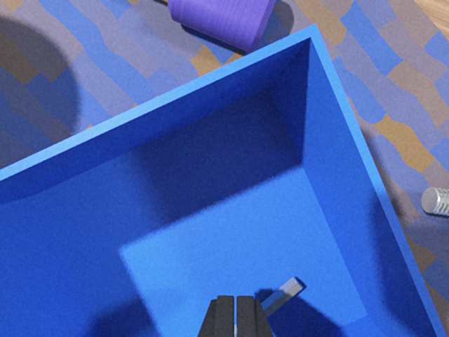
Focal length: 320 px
Input: How far do I shift left or right to line up with the bin at (212, 213), in mm?
Output: left by 11
Input: Which direction, up or down in its own view, must the hand go to point right at the spot at (8, 107)?
Output: up
Input: Would you say the driver bit at (279, 298) is left or right of the gripper?
Output: right
